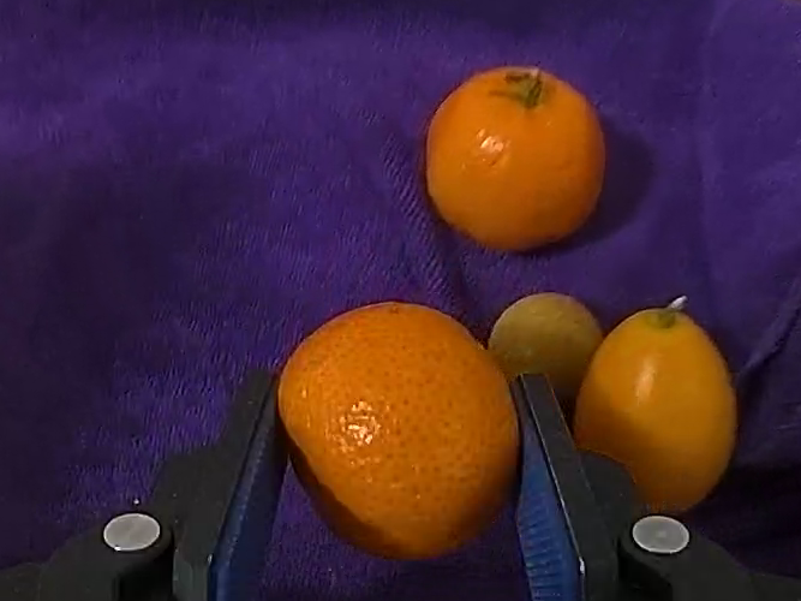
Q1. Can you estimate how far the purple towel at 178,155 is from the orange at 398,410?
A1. 13.6cm

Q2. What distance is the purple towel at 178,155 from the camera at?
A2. 21.0cm

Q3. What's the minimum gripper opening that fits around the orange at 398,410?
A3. 3.2cm

